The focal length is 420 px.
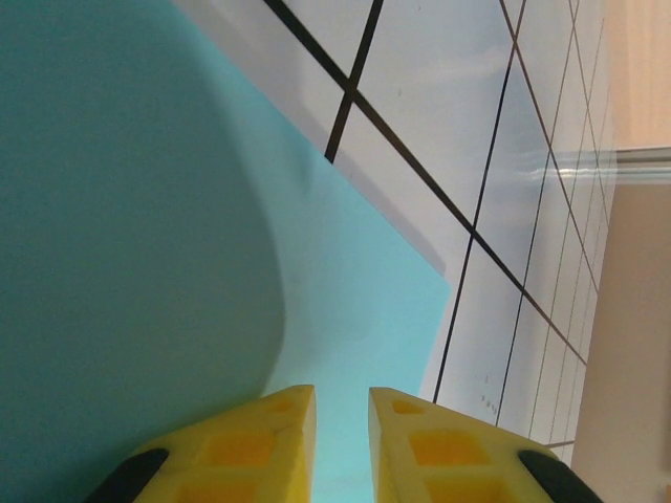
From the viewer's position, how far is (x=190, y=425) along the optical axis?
7.2 centimetres

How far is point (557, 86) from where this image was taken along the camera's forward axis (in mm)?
275

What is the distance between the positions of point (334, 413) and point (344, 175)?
0.212ft

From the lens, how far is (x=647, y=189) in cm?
63.3

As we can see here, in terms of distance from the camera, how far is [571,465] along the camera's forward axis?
1.863 ft

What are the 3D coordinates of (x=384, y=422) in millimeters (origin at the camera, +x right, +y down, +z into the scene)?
(9, 30, 72)

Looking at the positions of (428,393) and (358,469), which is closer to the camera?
(358,469)

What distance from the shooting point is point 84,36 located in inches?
2.28

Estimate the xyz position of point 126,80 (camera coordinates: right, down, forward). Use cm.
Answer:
(-3.2, -2.7, 6.3)

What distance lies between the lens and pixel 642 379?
1.841ft

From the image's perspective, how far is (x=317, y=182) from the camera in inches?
3.90

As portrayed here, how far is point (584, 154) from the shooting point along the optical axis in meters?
0.382

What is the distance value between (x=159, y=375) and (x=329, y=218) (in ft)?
0.173

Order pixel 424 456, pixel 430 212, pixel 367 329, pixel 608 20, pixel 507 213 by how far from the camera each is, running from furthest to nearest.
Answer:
pixel 608 20
pixel 507 213
pixel 430 212
pixel 367 329
pixel 424 456

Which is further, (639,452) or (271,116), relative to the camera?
(639,452)

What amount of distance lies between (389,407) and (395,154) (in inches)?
3.00

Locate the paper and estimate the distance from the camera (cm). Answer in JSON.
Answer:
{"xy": [158, 210], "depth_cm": 6.9}

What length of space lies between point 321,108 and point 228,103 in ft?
0.089
